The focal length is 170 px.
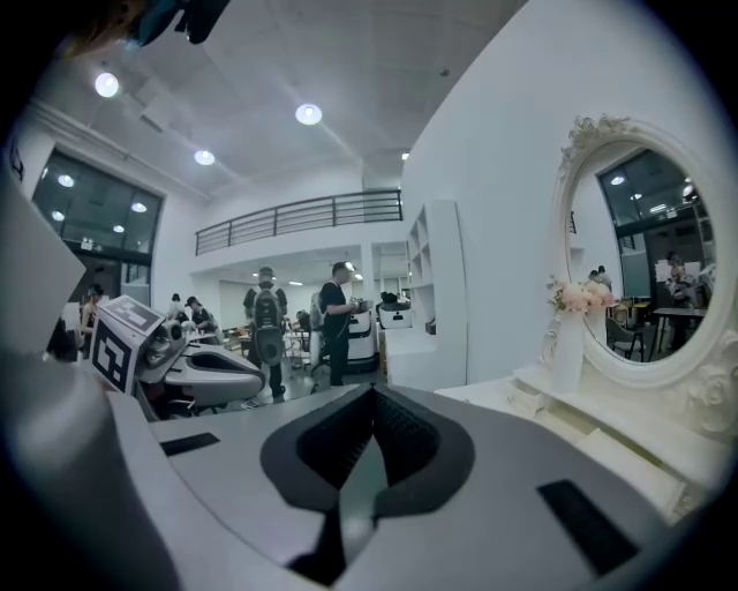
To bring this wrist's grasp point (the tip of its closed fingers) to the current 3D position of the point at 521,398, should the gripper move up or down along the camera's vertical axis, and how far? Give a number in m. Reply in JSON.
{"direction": "down", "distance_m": 0.260}

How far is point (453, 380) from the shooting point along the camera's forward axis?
47.28 inches

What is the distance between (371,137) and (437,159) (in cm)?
272.1

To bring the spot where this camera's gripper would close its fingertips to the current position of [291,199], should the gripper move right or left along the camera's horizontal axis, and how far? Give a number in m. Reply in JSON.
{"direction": "left", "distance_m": 1.960}

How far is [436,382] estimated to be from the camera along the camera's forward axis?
1216mm

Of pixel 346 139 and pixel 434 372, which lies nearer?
pixel 434 372

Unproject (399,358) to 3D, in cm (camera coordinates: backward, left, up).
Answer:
(-122.3, -19.1, -43.9)

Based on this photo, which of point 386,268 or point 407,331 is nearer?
point 407,331

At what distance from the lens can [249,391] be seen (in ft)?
0.469

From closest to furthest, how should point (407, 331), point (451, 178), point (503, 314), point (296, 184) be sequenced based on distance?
point (503, 314) → point (451, 178) → point (407, 331) → point (296, 184)

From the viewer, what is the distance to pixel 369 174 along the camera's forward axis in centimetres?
362.1

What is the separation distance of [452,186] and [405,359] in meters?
1.412

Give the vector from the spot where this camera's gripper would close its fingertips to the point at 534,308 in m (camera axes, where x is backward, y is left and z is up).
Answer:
(-0.471, -0.683, 0.008)

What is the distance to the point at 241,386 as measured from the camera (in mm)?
138

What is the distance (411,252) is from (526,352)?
154.0 centimetres

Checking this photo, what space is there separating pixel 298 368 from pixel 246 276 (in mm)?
3495

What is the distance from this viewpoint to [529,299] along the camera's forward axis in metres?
0.603

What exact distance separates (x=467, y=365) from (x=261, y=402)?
219.3 cm

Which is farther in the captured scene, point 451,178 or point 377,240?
point 377,240

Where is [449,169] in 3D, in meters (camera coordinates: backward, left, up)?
(-1.192, -0.631, 1.075)

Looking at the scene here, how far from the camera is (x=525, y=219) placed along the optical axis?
0.569 metres

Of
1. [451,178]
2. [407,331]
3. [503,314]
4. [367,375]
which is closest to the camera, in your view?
[503,314]

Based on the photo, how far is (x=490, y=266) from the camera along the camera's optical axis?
0.886m

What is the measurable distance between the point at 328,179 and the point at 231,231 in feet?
9.442

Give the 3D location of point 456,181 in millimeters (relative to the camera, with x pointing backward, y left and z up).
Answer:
(-1123, -636, 895)

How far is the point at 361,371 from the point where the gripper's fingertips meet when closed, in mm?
2733

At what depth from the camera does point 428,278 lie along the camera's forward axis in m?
1.432
